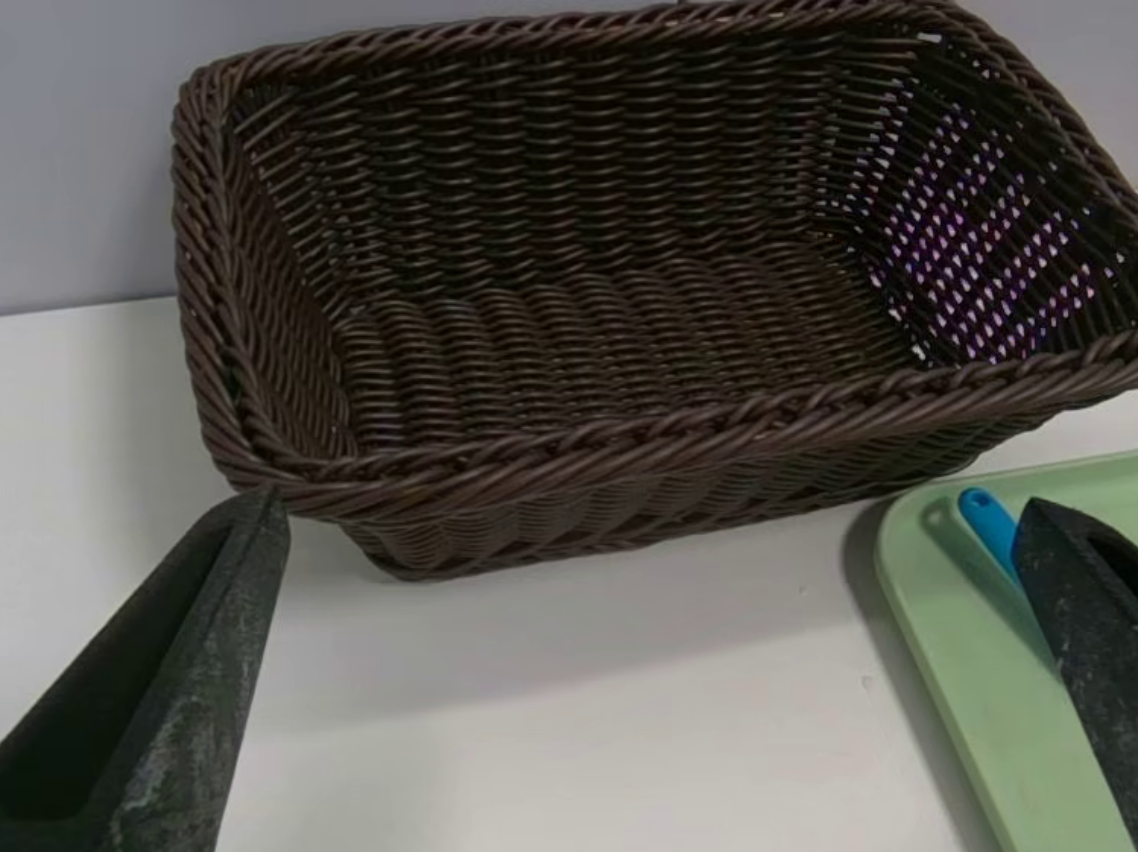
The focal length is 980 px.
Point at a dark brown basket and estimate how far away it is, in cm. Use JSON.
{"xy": [644, 275], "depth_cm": 42.0}
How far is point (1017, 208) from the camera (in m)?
0.349
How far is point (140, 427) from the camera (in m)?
0.380
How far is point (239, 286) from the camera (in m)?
0.288
